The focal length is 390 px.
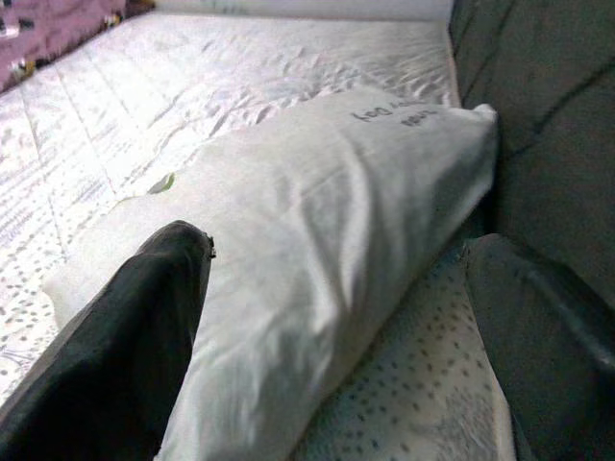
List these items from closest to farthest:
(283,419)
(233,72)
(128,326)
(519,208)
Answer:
(128,326) < (283,419) < (519,208) < (233,72)

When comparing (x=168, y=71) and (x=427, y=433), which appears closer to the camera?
(x=427, y=433)

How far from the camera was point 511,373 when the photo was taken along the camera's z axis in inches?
3.22

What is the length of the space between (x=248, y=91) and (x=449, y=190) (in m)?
0.63

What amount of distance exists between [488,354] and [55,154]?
87.8 centimetres

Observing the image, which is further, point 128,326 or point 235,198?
point 235,198

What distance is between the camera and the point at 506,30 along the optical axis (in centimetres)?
58.2

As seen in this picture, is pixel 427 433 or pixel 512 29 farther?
pixel 512 29

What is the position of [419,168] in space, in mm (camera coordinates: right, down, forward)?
(126, -70, 452)

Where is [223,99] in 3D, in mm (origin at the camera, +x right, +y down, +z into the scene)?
(-200, -302, 913)

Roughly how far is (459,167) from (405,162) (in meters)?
0.09

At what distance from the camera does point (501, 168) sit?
20.69 inches

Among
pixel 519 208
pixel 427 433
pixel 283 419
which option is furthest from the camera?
pixel 519 208

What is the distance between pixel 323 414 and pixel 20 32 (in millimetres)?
1464

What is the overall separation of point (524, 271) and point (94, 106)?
103.4cm

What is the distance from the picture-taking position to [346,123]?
48.3cm

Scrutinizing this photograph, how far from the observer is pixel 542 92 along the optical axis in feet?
1.37

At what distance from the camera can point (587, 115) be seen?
0.32 m

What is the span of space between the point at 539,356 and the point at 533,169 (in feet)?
1.33

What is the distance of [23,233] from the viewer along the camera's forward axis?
1.976 ft

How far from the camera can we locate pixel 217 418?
0.26 meters

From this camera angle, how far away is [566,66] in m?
0.37

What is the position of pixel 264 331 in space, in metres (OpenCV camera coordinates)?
(-0.034, 0.078, 0.298)
